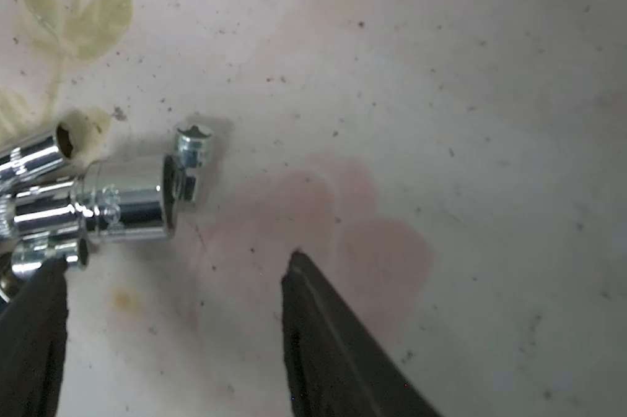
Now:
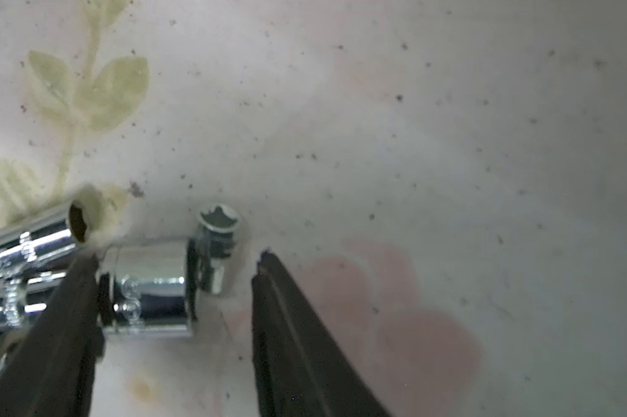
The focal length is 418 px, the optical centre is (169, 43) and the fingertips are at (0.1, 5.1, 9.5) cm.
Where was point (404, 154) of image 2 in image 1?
[365, 76]
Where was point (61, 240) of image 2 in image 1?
[49, 155]
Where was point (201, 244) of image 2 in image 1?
[178, 159]
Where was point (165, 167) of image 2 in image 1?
[146, 92]
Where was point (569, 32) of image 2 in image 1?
out of view
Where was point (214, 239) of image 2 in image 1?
[189, 149]
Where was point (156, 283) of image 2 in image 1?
[135, 190]
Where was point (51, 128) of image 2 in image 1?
[41, 58]
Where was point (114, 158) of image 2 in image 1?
[99, 84]
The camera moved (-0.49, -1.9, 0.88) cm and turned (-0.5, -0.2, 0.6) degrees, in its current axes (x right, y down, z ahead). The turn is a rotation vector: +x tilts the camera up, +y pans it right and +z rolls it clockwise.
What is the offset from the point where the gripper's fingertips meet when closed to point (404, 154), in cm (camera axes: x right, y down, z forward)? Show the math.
Match in image 1: (365, 76)
Lens distortion: small
With the camera's turn undone = (365, 76) rotated by (0.5, 0.2, -0.6) degrees = (367, 70)
Shift in y = 70 - 154 = -84 px
Pixels from centre = 70 - 43 = 27 px
Depth = (focal length * move down - pixels from centre * move ahead) / shift = (418 * (-1.9) - 27 * 0.88) / (-84) = (-794.2 - 23.76) / (-84) = -817.96 / (-84) = 9.7 cm
Right of the camera ~ 5.5 cm
Down from the camera ~ 2.4 cm
From the fingertips = (right, down, depth) - fingertips = (5.5, 2.4, 9.7) - (0.1, 5.1, 9.5) = (5.4, -2.7, 0.2) cm
If I closed now, would that point be between the fingertips? no
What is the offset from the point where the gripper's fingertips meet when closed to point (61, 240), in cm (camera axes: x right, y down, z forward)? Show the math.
Match in image 1: (49, 155)
Lens distortion: small
With the camera's turn undone = (49, 155) rotated by (0.5, 0.2, -0.6) degrees = (52, 152)
Shift in y = 152 - 240 = -88 px
Pixels from centre = 152 - 43 = 109 px
Depth = (focal length * move down - pixels from centre * move ahead) / shift = (418 * (-1.9) - 109 * 0.88) / (-88) = (-794.2 - 95.92) / (-88) = -890.12 / (-88) = 10.1 cm
Right of the camera ~ -2.6 cm
Down from the camera ~ 4.4 cm
From the fingertips = (right, down, depth) - fingertips = (-2.6, 4.4, 10.1) - (0.1, 5.1, 9.5) = (-2.7, -0.7, 0.6) cm
If I closed now, would that point be between the fingertips? maybe
